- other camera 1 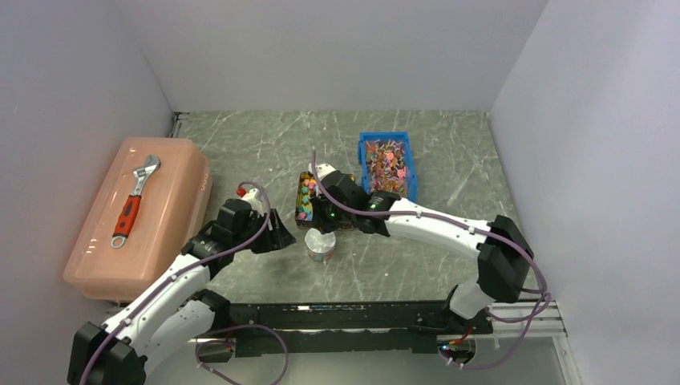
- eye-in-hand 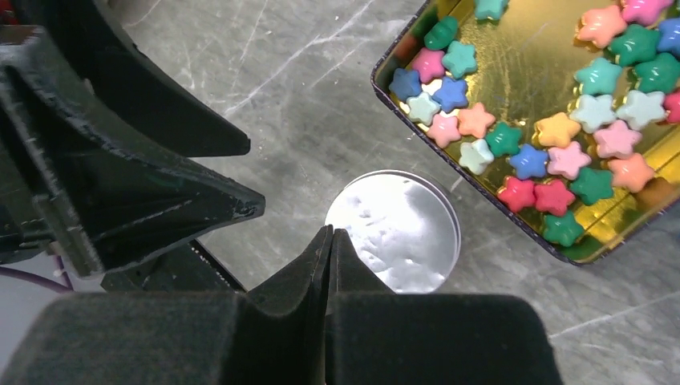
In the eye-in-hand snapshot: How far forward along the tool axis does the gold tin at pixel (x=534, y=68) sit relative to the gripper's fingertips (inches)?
5.1
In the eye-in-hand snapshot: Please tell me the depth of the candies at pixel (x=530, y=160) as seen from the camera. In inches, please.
9.0
